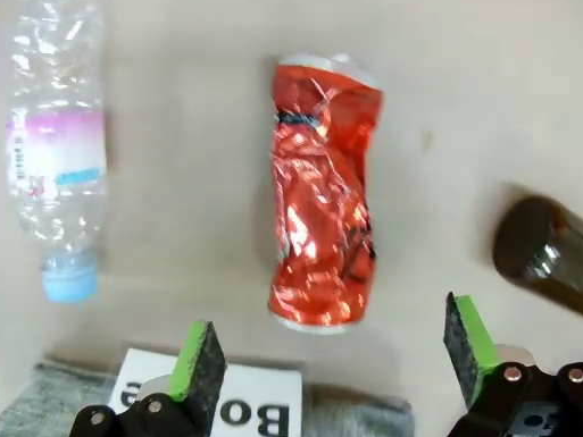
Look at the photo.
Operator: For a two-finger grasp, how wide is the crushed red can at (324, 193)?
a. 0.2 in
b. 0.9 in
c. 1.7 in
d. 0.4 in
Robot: c
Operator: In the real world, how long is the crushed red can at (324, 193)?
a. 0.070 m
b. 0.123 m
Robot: b
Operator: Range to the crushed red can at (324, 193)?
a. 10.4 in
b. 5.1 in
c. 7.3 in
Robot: c
